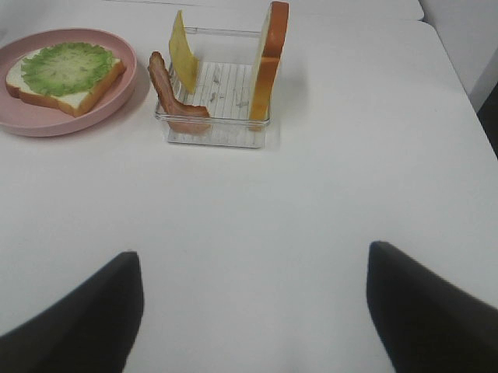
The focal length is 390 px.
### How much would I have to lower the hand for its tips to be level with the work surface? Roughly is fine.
The tips are 0.24 metres up.

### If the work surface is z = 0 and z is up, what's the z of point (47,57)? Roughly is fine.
It's 0.03 metres up.

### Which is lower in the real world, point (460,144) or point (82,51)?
Point (460,144) is lower.

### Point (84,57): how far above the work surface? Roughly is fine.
Its height is 0.03 metres.

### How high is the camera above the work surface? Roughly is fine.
It's 0.35 metres up.

